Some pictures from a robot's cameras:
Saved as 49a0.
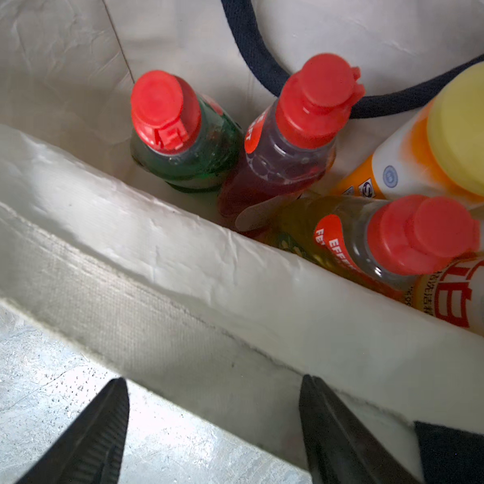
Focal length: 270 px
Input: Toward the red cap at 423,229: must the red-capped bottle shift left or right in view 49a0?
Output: Right
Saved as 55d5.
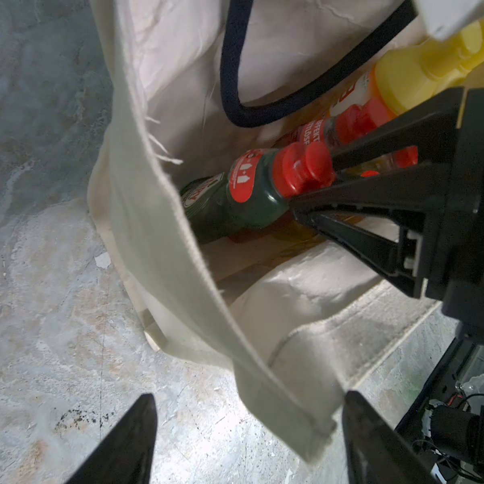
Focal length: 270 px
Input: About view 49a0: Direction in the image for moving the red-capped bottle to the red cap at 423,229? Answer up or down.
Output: Down
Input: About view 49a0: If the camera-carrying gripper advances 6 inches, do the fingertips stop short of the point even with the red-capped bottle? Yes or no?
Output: No
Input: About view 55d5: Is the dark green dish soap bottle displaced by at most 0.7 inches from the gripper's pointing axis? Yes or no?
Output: No
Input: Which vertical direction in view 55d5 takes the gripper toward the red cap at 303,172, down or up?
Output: Up
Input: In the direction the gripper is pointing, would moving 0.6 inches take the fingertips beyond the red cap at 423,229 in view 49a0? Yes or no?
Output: No
